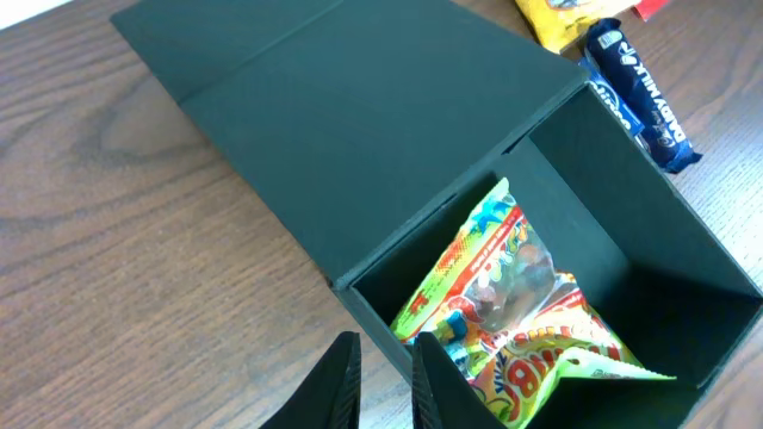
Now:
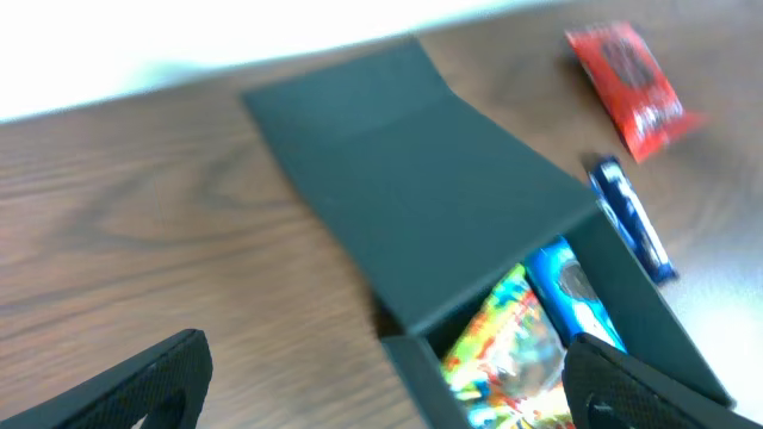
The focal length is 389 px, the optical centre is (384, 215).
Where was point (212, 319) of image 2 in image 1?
[130, 296]
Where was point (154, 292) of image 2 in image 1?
[54, 277]
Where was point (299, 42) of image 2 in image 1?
out of view
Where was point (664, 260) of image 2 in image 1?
[681, 139]
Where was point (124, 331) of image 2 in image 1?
[27, 326]
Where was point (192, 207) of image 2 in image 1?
[80, 171]
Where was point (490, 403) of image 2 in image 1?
[466, 342]
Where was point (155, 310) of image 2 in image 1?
[60, 296]
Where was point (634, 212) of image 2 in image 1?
[641, 86]
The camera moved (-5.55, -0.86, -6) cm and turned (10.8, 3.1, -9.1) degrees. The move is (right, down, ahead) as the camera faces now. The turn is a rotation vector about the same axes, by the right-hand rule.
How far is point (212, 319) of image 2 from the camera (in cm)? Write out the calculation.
In image 1: (130, 296)
Lens distortion: small
Corrected for the turn = (130, 296) rotated by (-10.8, -3.1, 9.1) degrees = (68, 333)
Shift in x = 68 - 212 = -144 px
Pixels from centre = 68 - 384 = -316 px
Depth = (focal length * move right - pixels from centre * move ahead) / shift = (389 * (-5.55) - (-316) * (-6)) / (-144) = (-2158.95 - 1896) / (-144) = -4054.95 / (-144) = 28.2 cm
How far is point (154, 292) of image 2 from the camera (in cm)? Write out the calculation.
In image 1: (54, 277)
Lens distortion: small
Corrected for the turn = (54, 277) rotated by (-10.8, -3.1, 9.1) degrees = (-10, 299)
Shift in x = -10 - 154 = -164 px
Pixels from centre = -10 - 384 = -394 px
Depth = (focal length * move right - pixels from centre * move ahead) / shift = (389 * (-5.55) - (-394) * (-6)) / (-164) = (-2158.95 - 2364) / (-164) = -4522.95 / (-164) = 27.6 cm
